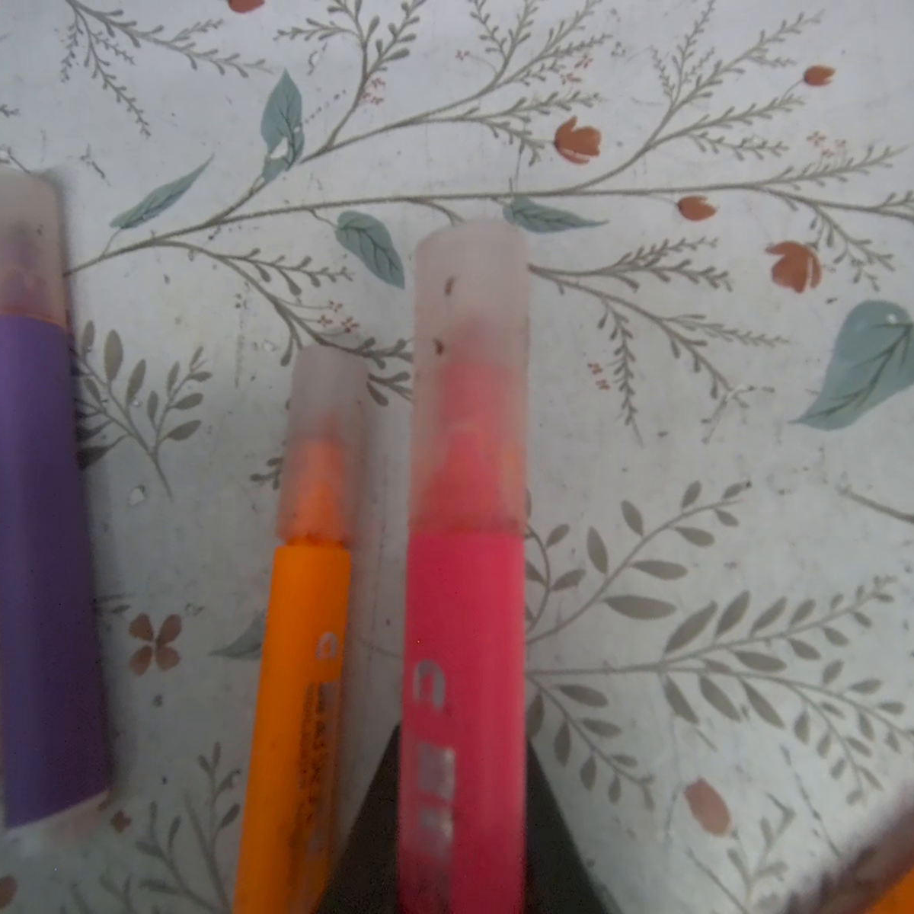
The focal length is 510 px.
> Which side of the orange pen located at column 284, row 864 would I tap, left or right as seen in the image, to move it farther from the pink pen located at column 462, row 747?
Right.
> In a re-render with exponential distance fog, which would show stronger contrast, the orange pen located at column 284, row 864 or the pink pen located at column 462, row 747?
The pink pen.
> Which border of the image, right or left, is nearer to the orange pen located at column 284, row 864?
Left.
